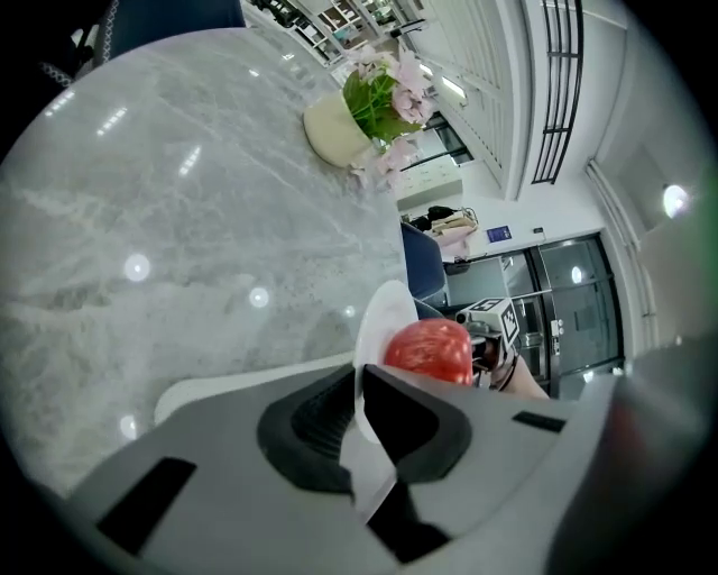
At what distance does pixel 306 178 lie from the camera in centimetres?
20.9

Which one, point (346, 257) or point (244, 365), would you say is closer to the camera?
point (244, 365)

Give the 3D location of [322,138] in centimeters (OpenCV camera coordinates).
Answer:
(-5.6, -22.8, 21.2)

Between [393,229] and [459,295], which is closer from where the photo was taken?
[393,229]

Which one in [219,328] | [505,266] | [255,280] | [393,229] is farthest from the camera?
[505,266]

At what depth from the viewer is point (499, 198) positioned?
9.215 ft

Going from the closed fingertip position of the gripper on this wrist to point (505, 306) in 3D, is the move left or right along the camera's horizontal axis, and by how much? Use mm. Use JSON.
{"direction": "right", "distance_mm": 230}

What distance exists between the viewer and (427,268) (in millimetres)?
805

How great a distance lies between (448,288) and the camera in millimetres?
3460

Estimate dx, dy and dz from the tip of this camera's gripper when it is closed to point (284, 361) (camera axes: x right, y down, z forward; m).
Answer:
(-0.076, 0.016, 0.031)

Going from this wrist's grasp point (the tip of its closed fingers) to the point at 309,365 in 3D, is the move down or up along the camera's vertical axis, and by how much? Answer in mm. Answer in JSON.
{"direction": "down", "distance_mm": 30}

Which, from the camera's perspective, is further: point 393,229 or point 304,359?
point 393,229

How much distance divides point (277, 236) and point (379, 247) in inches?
9.91

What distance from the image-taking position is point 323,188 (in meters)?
0.24

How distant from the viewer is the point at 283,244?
165 mm

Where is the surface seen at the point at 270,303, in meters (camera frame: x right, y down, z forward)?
(-0.080, 0.017, 0.144)

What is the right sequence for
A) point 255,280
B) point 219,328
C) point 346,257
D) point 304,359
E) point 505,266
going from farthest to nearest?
point 505,266 → point 346,257 → point 304,359 → point 255,280 → point 219,328

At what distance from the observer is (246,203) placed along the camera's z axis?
0.439 ft

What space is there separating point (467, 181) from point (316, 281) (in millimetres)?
4763

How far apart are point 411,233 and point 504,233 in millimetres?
3281

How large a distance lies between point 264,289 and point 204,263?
54 millimetres

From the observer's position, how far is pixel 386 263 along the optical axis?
392mm

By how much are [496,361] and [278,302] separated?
308mm

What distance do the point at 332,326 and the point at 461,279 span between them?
386.8cm

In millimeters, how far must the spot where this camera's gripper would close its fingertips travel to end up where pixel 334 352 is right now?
102

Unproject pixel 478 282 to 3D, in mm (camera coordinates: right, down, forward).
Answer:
(2516, -61, 3132)

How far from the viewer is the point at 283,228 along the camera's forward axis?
16.8 cm
